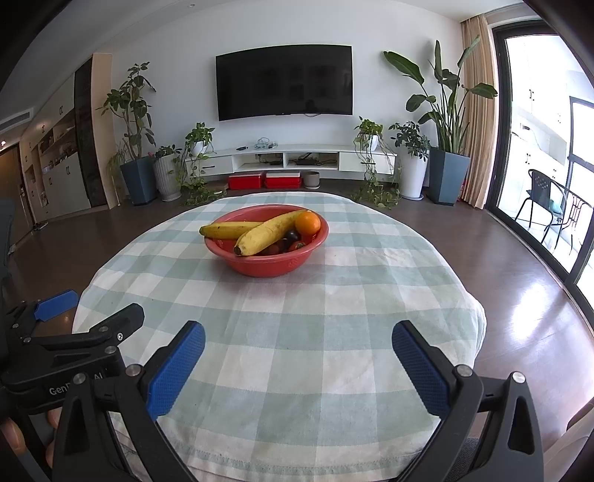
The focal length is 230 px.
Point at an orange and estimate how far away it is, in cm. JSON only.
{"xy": [308, 225], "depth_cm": 33.0}
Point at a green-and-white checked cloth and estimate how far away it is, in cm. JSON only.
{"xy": [297, 389], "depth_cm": 18.9}
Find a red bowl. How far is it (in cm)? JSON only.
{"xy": [260, 266], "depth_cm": 29.6}
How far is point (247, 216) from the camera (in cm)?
41.5
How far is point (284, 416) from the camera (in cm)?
16.4
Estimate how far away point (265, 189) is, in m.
2.147
